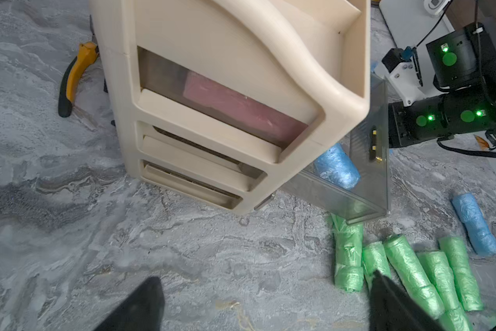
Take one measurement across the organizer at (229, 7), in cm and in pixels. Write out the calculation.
Real span ≈ 16.2 cm
Opposite edges: (103, 67), (368, 66)
Span in pixels = √((368 - 103)² + (67 - 66)²) = 265 px
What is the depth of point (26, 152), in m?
0.293
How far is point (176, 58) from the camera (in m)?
0.154
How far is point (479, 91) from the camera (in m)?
0.308
